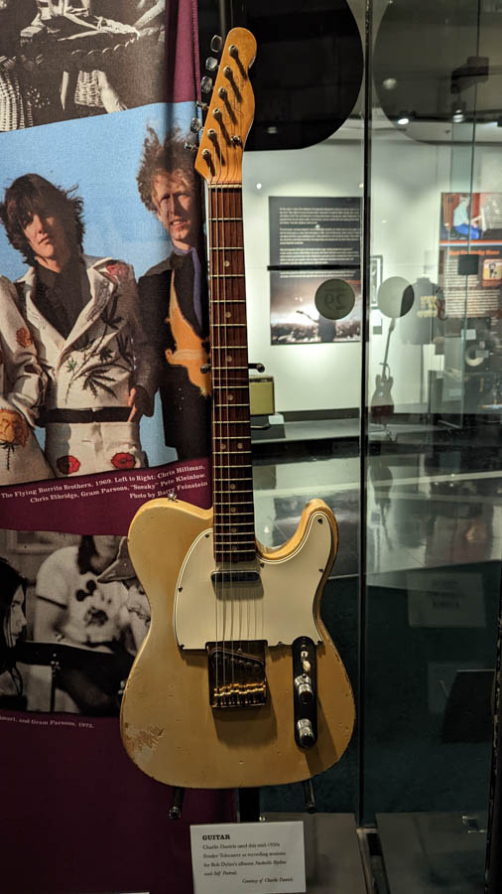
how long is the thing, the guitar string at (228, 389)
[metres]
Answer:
Physically, the guitar string at (228, 389) is about 0.71 metres in length.
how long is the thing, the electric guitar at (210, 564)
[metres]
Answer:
Physically, the electric guitar at (210, 564) is about 0.96 metres in length.
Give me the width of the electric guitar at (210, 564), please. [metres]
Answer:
The electric guitar at (210, 564) is roughly 0.26 metres across.
